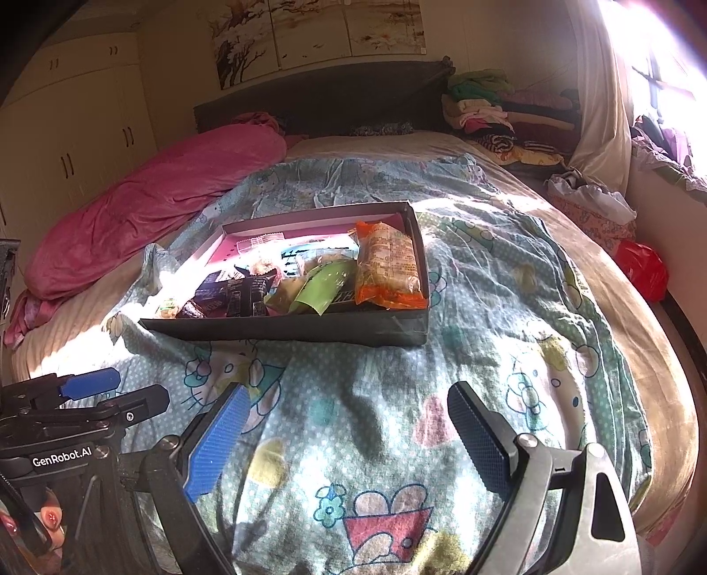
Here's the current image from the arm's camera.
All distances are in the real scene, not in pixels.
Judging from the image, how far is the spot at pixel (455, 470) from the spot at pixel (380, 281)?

13.5 cm

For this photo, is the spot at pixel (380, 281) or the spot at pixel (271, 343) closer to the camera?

The spot at pixel (380, 281)

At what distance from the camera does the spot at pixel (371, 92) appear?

150.2 cm

